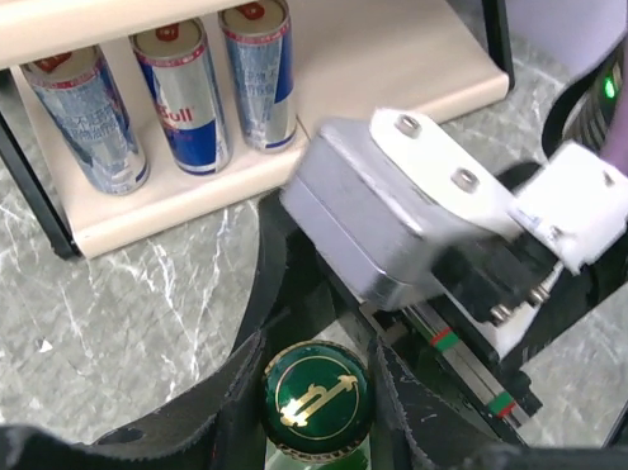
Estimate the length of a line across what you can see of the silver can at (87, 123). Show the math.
True size ~ 4.7 cm
Edges: (64, 135), (123, 105)
Apparent size = sqrt((123 - 64)**2 + (135 - 105)**2) = 66 px
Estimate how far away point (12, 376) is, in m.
0.396
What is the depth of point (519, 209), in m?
0.102
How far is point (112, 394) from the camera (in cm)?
39.9
